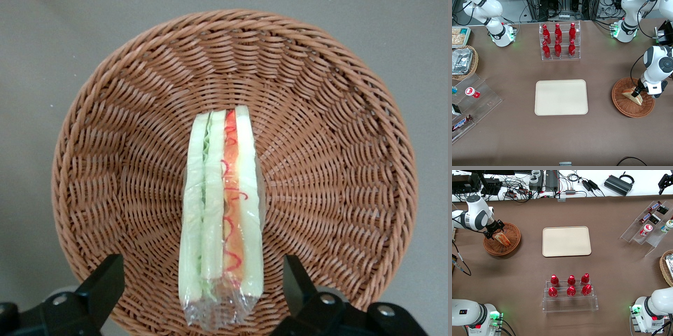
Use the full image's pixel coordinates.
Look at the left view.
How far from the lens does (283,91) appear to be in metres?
0.246

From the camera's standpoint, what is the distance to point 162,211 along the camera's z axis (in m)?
0.262

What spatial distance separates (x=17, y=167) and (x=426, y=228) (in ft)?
1.392

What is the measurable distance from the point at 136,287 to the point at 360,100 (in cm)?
25.2

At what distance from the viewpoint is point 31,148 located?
277mm

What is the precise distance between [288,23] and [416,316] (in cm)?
31.8

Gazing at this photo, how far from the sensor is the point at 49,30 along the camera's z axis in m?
0.261

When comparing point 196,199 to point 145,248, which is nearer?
point 196,199

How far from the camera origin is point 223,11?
198 mm

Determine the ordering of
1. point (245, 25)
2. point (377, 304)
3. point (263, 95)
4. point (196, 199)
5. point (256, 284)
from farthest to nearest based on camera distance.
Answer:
point (263, 95) → point (245, 25) → point (196, 199) → point (256, 284) → point (377, 304)

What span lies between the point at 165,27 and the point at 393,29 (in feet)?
0.683

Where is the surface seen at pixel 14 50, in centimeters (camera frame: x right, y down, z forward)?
(-20.6, -11.9, 26.4)

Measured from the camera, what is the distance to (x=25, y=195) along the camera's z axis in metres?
0.284

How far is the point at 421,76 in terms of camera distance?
0.255m

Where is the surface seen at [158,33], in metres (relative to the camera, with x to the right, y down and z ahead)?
(-0.051, -0.106, 0.206)

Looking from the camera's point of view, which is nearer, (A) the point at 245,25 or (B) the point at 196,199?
(B) the point at 196,199

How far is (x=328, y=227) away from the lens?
25.9 cm

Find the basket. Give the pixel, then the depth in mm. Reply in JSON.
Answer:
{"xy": [336, 126], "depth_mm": 242}
